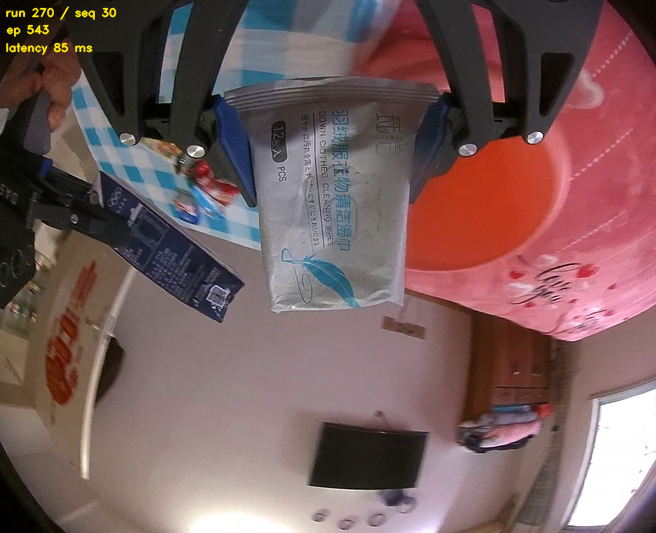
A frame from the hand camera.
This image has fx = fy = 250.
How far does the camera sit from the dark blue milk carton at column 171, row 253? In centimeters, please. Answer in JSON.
{"estimate_cm": 12.9}
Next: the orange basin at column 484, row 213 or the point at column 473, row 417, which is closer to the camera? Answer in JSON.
{"estimate": "orange basin at column 484, row 213"}
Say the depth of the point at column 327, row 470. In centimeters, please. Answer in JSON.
{"estimate_cm": 105.9}
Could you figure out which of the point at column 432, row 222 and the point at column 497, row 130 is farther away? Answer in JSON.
{"estimate": "point at column 432, row 222"}
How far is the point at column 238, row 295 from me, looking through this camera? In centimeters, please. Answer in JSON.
{"estimate_cm": 145.6}
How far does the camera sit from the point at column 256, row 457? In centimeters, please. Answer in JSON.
{"estimate_cm": 106.6}
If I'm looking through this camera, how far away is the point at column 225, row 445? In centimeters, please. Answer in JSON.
{"estimate_cm": 105.4}
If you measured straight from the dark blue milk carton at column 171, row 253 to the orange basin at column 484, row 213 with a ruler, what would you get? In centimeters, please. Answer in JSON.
{"estimate_cm": 28.3}
